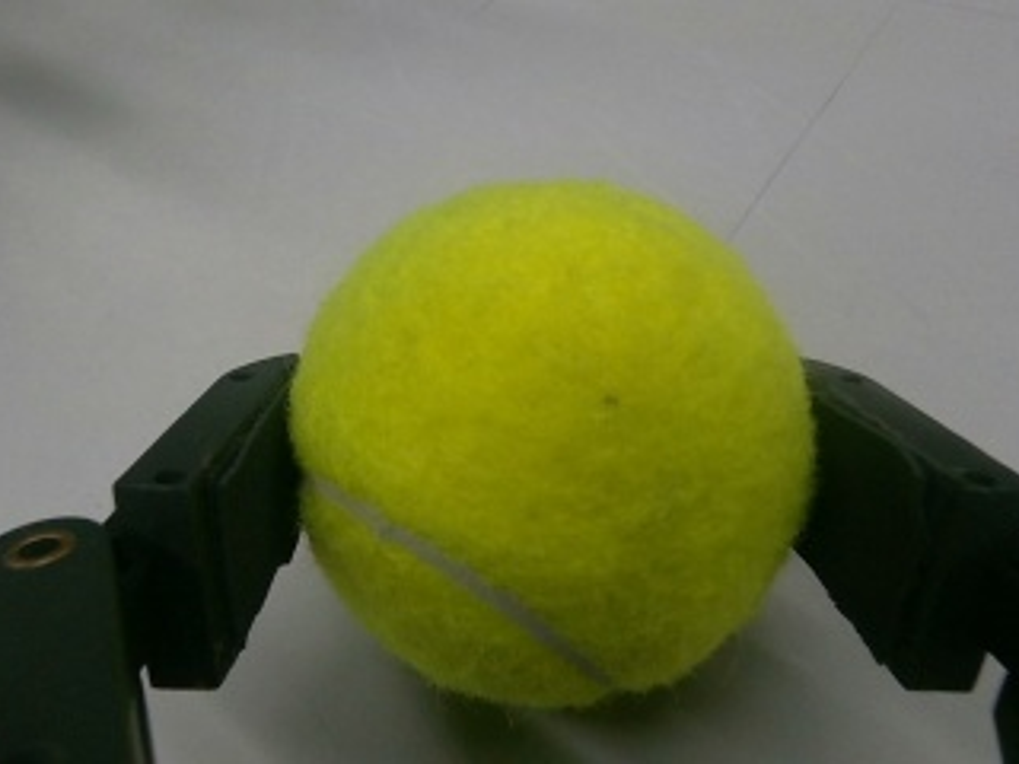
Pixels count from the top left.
Measured across, the tennis ball at (552, 428) comes to 0.053 m.
